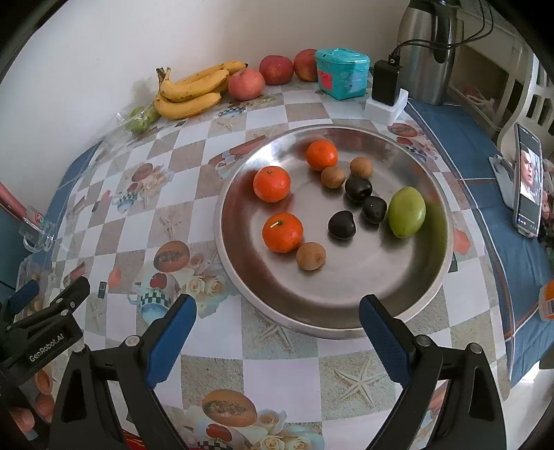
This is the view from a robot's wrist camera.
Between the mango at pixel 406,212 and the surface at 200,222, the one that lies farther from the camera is the surface at 200,222.
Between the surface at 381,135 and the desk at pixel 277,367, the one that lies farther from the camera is the surface at 381,135.
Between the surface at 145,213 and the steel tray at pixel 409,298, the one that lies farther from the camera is the surface at 145,213.
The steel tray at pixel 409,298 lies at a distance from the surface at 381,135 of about nineteen centimetres.
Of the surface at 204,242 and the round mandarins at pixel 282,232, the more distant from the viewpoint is the surface at 204,242.
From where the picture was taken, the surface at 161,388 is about sixteen centimetres away.
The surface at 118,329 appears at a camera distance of twenty centimetres.
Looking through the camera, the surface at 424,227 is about eighteen centimetres away.
